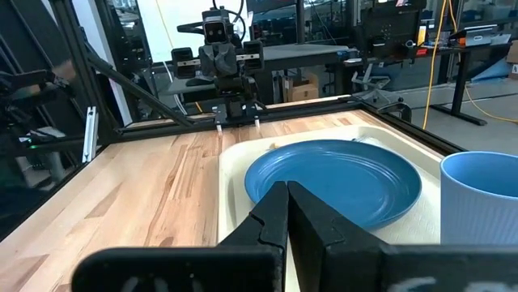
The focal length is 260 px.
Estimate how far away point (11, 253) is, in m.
0.354
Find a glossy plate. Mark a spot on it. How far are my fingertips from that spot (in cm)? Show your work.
Where the fingertips would meet: pixel (288, 190), depth: about 10.9 cm
Glossy plate: pixel (360, 178), depth: about 42.7 cm
Ahead = object depth - fingertip depth = 42.7 - 10.9 = 31.8 cm
Right of the fingertips: about 14.8 cm
Down from the fingertips: about 3.5 cm
Distance = sqrt(ahead^2 + right^2 + down^2) = sqrt(31.8^2 + 14.8^2 + 3.5^2) = 35.2 cm
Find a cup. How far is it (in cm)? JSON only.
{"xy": [479, 173], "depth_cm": 25.4}
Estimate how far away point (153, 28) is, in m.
2.939
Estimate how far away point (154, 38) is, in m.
2.982
